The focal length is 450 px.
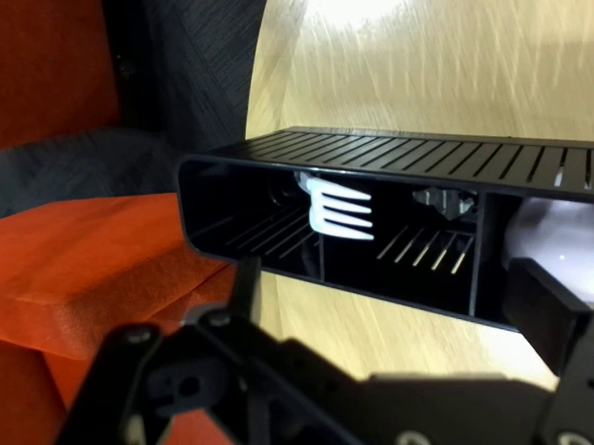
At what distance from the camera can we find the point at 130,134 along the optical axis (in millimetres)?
1281

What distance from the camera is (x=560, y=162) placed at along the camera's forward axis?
0.197 metres

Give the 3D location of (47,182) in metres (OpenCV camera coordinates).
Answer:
(-0.890, -0.145, 1.622)

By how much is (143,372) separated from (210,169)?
0.590ft

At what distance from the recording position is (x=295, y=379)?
0.283 ft

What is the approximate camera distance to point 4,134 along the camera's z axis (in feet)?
2.697

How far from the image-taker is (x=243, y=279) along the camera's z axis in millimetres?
139

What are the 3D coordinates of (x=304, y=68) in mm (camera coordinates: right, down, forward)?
(5, -104, 308)

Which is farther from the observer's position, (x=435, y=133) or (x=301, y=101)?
(x=301, y=101)

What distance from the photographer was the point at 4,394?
95.0 cm

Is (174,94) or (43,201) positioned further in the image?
(43,201)

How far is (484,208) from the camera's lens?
0.174 m

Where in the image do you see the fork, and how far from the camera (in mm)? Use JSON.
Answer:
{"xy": [323, 209], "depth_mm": 201}

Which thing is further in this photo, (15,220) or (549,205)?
(15,220)

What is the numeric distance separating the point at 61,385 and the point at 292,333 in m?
0.855

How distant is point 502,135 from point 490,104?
18 mm

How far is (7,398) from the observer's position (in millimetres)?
954

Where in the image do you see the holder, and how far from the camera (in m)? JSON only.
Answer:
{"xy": [441, 162], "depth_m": 0.202}

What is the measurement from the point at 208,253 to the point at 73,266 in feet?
1.436
